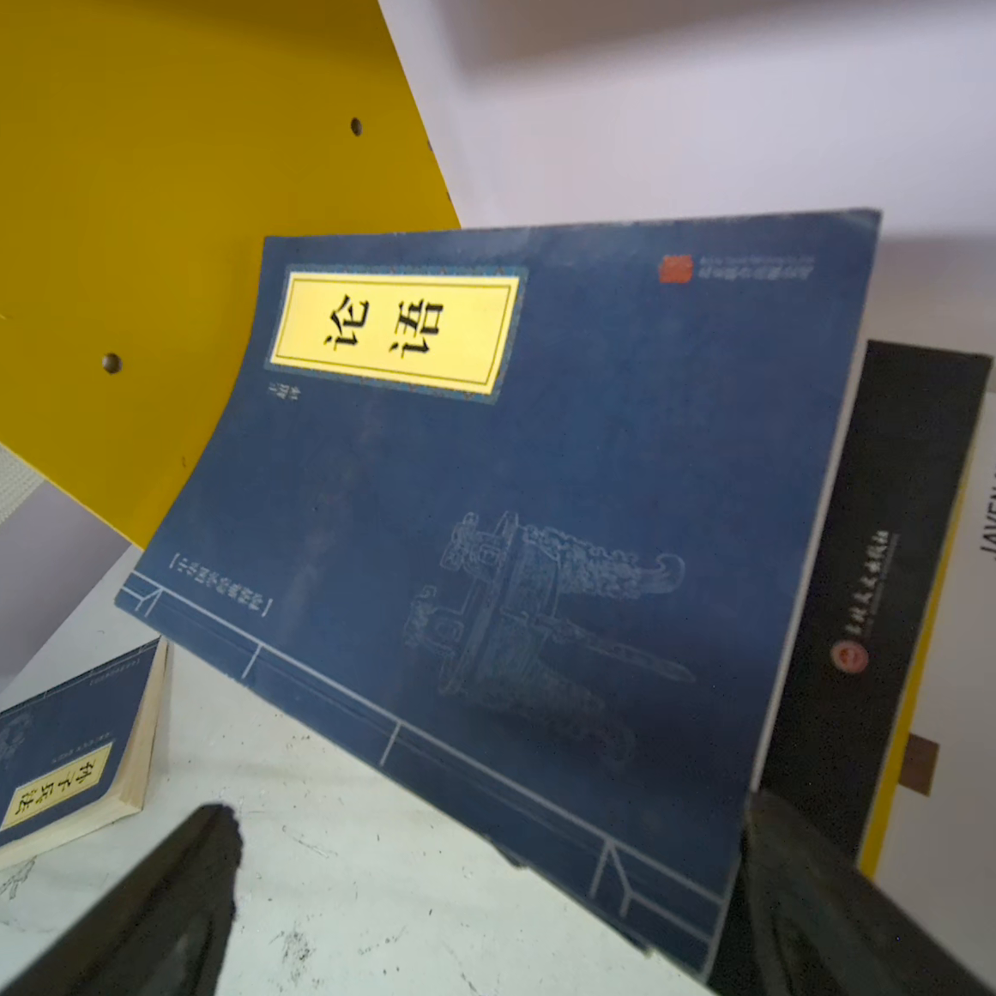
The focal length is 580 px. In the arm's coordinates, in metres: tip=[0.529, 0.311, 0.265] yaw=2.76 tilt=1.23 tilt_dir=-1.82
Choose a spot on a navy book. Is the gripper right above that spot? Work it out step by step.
Navy book: at (486, 538)
Spot straight below the gripper: (510, 856)
Offset right in the picture ≈ 0.002 m
Offset up in the picture ≈ 0.059 m
Picture right, in the arm's axes = (cos(yaw), sin(yaw)) = (cos(2.76), sin(2.76)) = (-0.928, 0.372)
Picture up, in the arm's axes = (-sin(yaw), cos(yaw)) = (-0.372, -0.928)
Move = offset right × picture right + offset up × picture up = 0.002 × (-0.928, 0.372) + 0.059 × (-0.372, -0.928) = (-0.024, -0.054) m
New position = tip + move = (0.529, 0.311) + (-0.024, -0.054) = (0.505, 0.257) m
Length of the move = √((-0.024)² + (-0.054)²) = 0.059 m
Lined up (within 0.02 m)? 0.059 ≥ 0.02, so no
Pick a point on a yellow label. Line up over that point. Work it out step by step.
Yellow label: at (418, 330)
Spot straight below the gripper: (510, 856)
Offset right in the picture ≈ -0.011 m
Offset up in the picture ≈ 0.118 m
Picture right, in the arm's axes = (cos(yaw), sin(yaw)) = (cos(2.76), sin(2.76)) = (-0.928, 0.372)
Picture up, in the arm's axes = (-sin(yaw), cos(yaw)) = (-0.372, -0.928)
Move = offset right × picture right + offset up × picture up = -0.011 × (-0.928, 0.372) + 0.118 × (-0.372, -0.928) = (-0.034, -0.114) m
New position = tip + move = (0.529, 0.311) + (-0.034, -0.114) = (0.495, 0.197) m
Length of the move = √((-0.034)² + (-0.114)²) = 0.119 m
Lined up before the move (within 0.02 m)? 0.119 ≥ 0.02, so no
